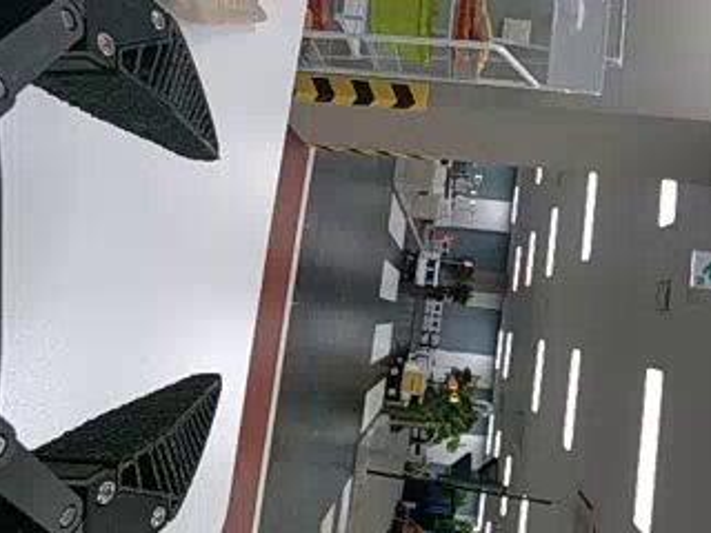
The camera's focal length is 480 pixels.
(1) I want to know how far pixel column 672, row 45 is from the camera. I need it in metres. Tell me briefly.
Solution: Pixel column 672, row 45 has a depth from the camera of 1.959 m.
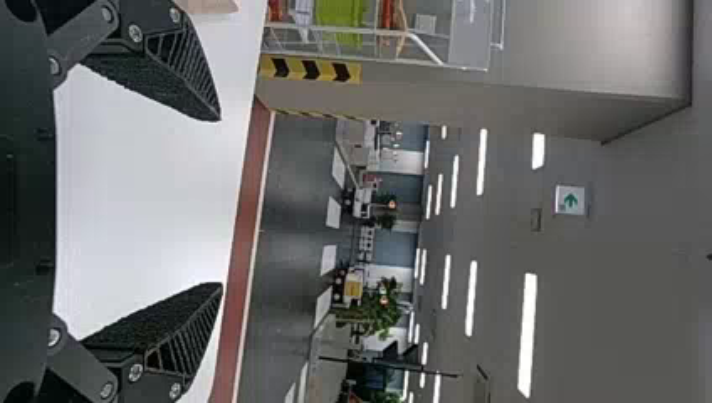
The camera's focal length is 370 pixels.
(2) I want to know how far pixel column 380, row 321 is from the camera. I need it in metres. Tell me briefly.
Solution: Pixel column 380, row 321 has a depth from the camera of 8.807 m.
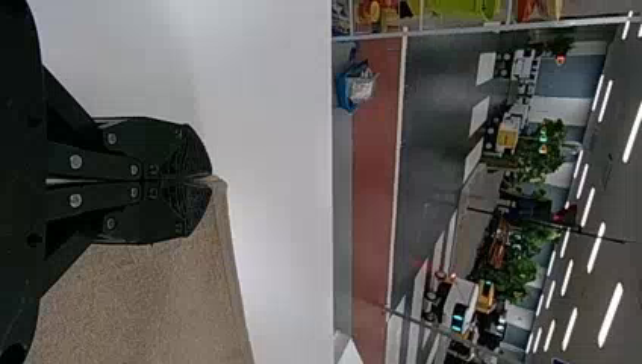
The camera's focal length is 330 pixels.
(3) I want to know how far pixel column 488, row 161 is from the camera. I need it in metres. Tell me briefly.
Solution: Pixel column 488, row 161 has a depth from the camera of 7.764 m.
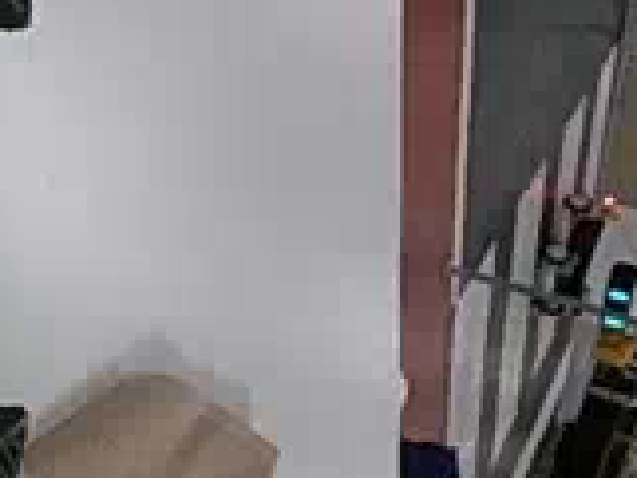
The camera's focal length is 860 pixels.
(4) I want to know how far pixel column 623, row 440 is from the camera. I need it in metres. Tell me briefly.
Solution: Pixel column 623, row 440 has a depth from the camera of 9.059 m.
